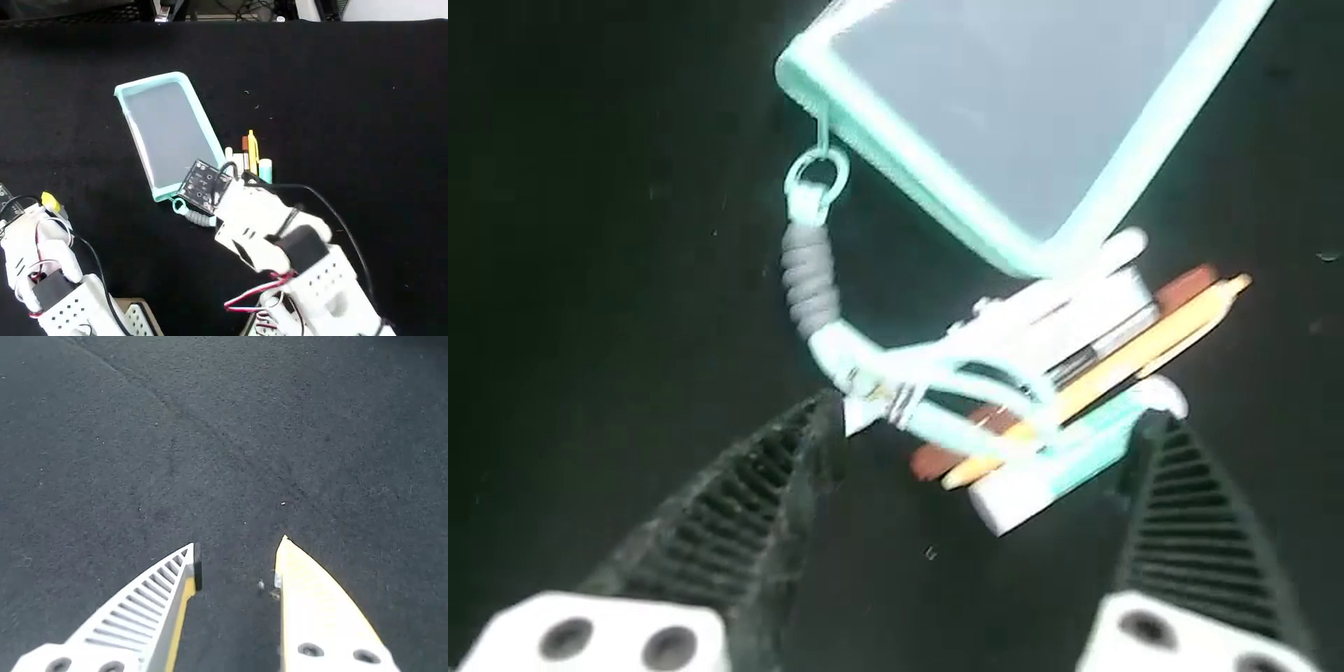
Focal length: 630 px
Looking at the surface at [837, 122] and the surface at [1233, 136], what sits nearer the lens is the surface at [837, 122].
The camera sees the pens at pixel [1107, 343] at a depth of 9 inches.
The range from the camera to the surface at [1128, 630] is 3 inches.
